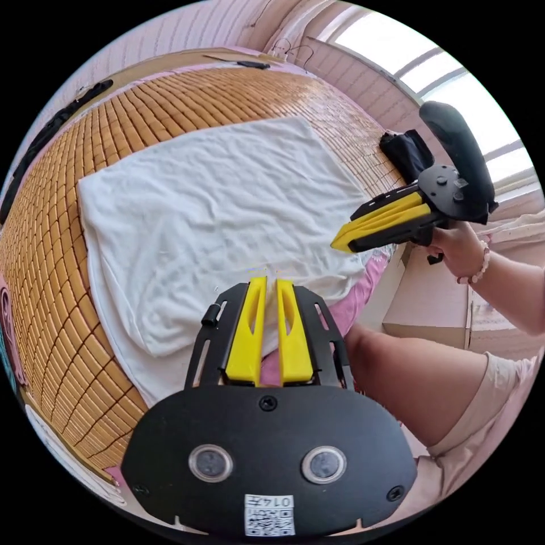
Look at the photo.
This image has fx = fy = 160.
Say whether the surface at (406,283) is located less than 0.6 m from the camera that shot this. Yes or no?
no
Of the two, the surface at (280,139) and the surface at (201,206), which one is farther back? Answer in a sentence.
Of the surface at (280,139) and the surface at (201,206), the one sitting further away is the surface at (280,139).
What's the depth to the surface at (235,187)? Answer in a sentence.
The distance between the lens and the surface at (235,187) is 0.178 m.
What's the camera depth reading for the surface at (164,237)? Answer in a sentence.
The surface at (164,237) lies at roughly 0.142 m from the camera.
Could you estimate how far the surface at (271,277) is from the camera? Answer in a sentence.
In this image, the depth of the surface at (271,277) is roughly 0.177 m.
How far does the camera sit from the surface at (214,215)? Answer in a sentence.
The distance between the camera and the surface at (214,215) comes out to 0.164 m.
